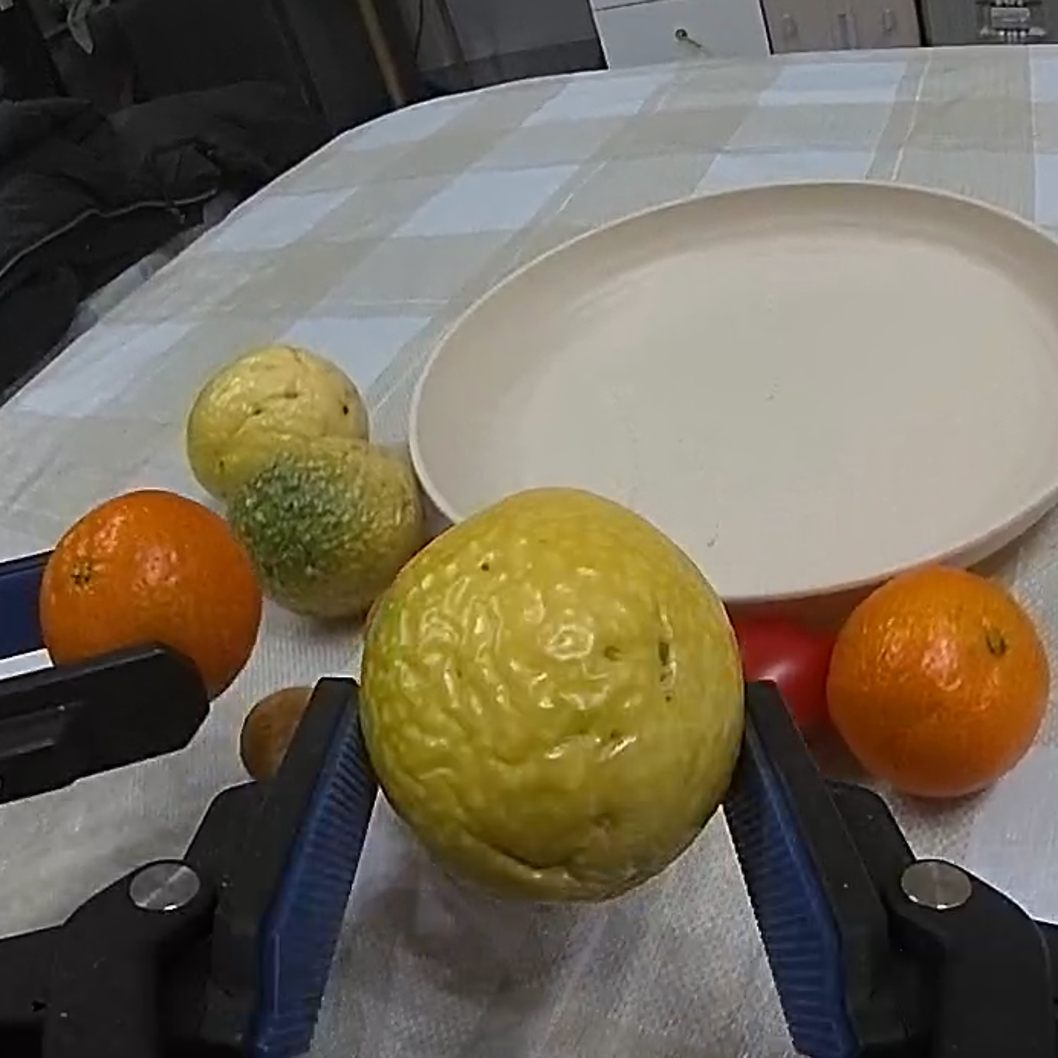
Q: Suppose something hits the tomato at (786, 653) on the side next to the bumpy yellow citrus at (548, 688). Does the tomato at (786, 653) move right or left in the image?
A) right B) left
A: A
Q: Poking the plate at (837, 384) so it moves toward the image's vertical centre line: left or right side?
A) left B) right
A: B
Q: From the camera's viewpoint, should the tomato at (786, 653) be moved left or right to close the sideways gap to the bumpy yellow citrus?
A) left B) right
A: A
